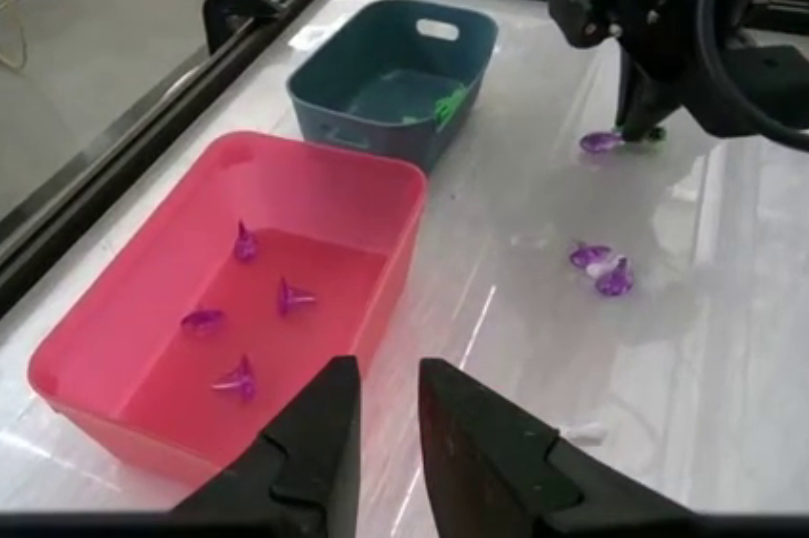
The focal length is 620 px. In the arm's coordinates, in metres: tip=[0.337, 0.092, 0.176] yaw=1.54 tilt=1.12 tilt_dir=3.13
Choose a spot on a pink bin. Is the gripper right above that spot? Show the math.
Pink bin: pixel (130, 357)
Where the gripper would land: below the picture
Error right in the picture ~ -0.122 m
Error up in the picture ~ 0.127 m
Picture right, in the arm's axes = (cos(yaw), sin(yaw)) = (cos(1.54), sin(1.54)) = (0.031, 1.000)
Picture up, in the arm's axes = (-sin(yaw), cos(yaw)) = (-1.000, 0.031)
Move = error right * picture right + error up * picture up = -0.122 * (0.031, 1.000) + 0.127 * (-1.000, 0.031) = (-0.131, -0.118) m
Goal = tip + move = (0.337, 0.092) + (-0.131, -0.118) = (0.206, -0.026) m
Distance to move = sqrt((-0.131)**2 + (-0.118)**2) = 0.176 m
Lined up (within 0.02 m)? 0.176 >= 0.02, so no
